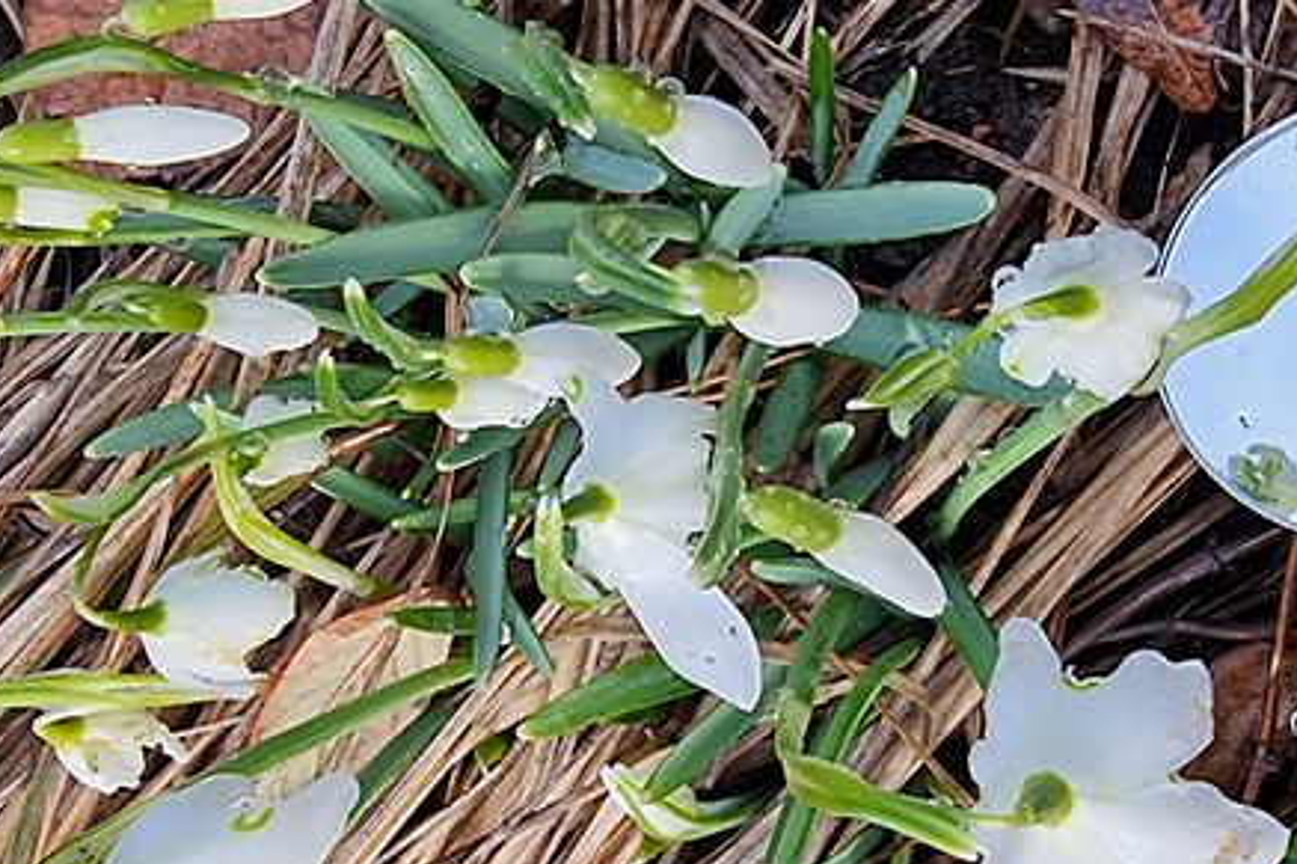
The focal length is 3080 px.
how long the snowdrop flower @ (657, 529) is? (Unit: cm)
3.3
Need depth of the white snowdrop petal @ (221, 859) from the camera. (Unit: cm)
30.4
